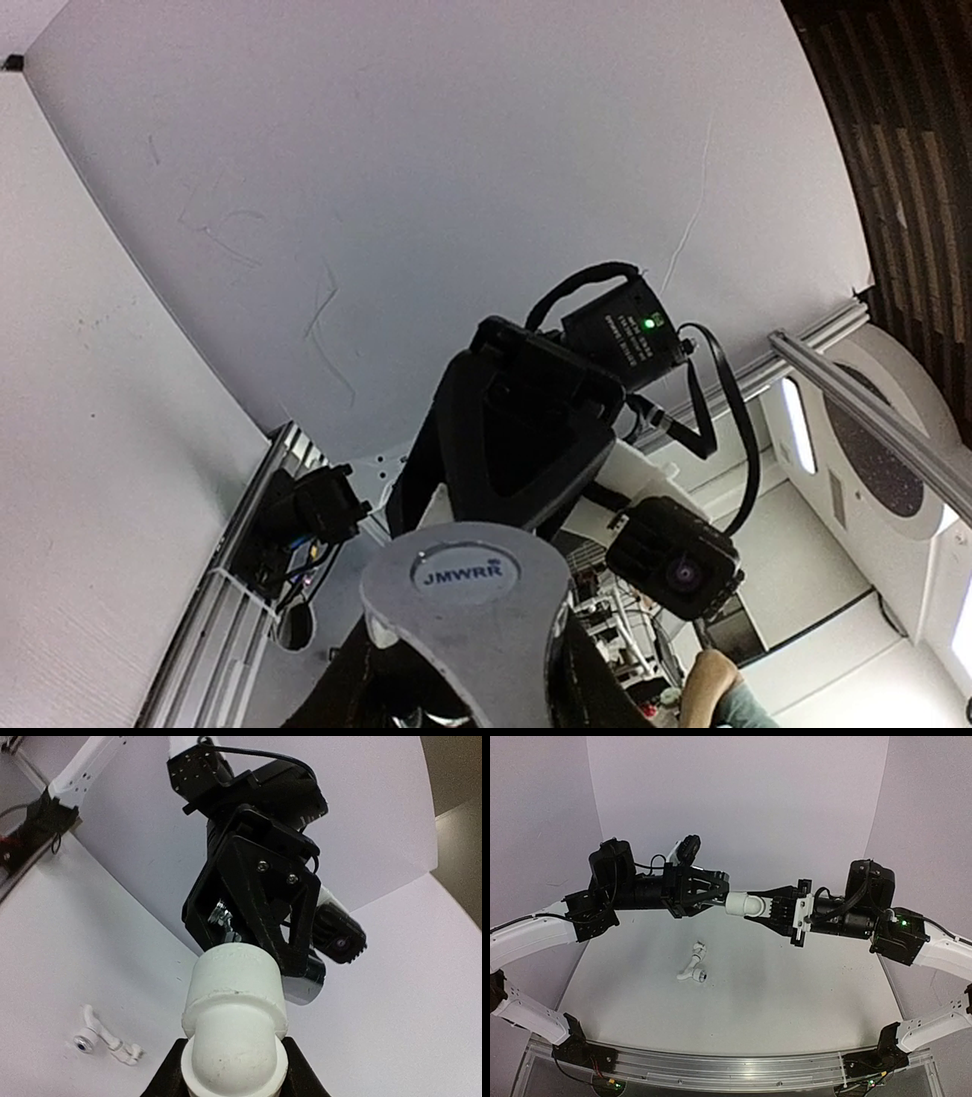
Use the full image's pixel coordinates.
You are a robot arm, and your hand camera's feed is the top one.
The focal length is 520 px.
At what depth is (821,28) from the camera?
1.493 metres

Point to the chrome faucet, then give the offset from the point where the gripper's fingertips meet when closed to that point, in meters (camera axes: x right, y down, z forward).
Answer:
[464,609], offset (-0.002, -0.015, -0.025)

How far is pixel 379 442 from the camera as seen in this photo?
779 mm

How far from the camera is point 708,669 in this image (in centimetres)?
80.9

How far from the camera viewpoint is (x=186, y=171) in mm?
598

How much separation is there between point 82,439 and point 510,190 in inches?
22.55

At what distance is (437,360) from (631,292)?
488 mm

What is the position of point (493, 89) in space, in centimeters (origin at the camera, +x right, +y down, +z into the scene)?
(2.6, -32.7, 57.7)

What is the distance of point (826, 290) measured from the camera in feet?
2.241

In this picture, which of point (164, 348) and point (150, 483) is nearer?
point (150, 483)

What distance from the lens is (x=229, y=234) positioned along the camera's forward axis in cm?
63.7

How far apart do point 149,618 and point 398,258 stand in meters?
0.516

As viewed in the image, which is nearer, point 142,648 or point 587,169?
point 142,648

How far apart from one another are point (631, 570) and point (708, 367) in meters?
0.619

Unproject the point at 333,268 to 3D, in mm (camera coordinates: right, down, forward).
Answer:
(-186, -115, 666)

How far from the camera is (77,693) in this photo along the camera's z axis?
27.1cm

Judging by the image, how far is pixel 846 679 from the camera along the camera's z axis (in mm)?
3135

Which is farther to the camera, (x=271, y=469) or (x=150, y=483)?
(x=271, y=469)
